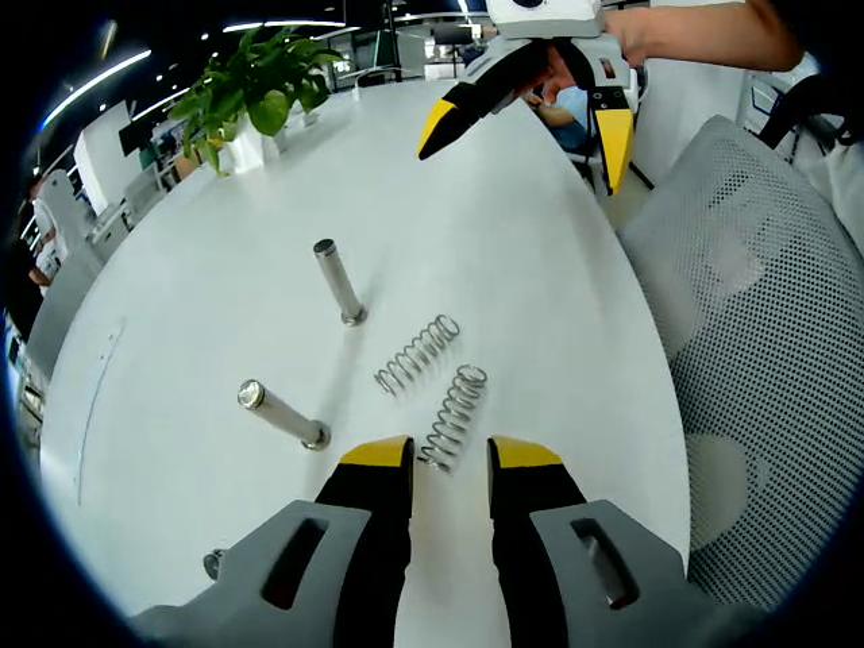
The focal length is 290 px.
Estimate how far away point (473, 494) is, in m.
0.108
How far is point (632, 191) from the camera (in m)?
1.874
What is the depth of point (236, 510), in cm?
9.6
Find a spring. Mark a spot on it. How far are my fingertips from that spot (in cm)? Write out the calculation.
Where the fingertips would meet: at (452, 450), depth ≈ 11.6 cm
Spring: at (409, 363), depth ≈ 15.1 cm
Ahead = object depth - fingertip depth = 15.1 - 11.6 = 3.5 cm
Right of the fingertips ≈ -2.2 cm
Down from the fingertips ≈ -3.3 cm
Straight-line distance = √(ahead² + right² + down²) = √(3.5² + (-2.2)² + (-3.3)²) = 5.3 cm
